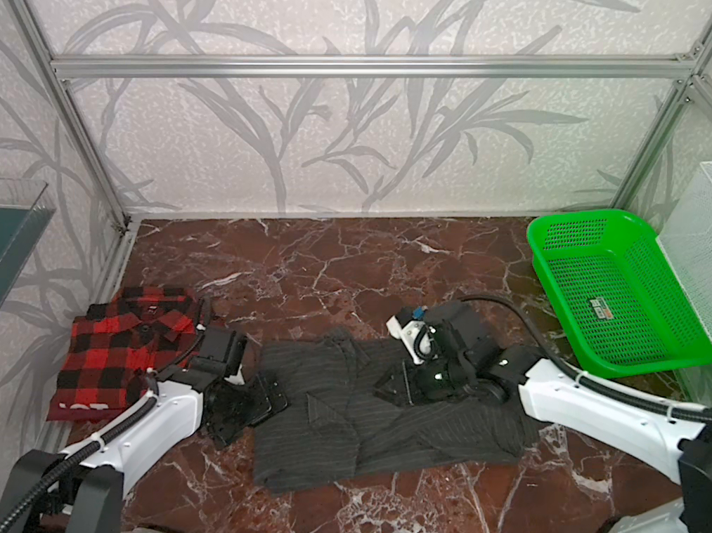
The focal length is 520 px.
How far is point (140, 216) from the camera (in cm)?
127.6
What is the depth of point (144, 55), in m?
0.970
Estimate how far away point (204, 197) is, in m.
1.253
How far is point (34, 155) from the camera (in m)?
0.962
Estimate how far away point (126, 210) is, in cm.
127.7
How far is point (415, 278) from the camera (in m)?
1.132
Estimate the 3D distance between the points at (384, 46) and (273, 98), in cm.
24.6
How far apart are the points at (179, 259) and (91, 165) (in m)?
0.273
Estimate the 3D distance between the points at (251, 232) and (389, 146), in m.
0.373
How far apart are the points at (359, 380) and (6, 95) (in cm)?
79.2
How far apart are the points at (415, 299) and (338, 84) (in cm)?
46.8
